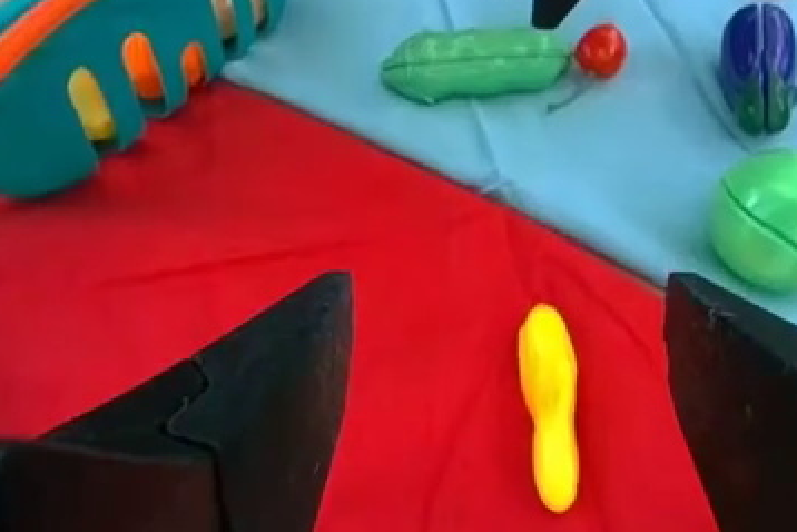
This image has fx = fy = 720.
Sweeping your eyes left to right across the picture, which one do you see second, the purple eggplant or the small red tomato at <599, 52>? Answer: the purple eggplant
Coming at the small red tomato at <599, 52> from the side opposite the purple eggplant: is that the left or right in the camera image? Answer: left
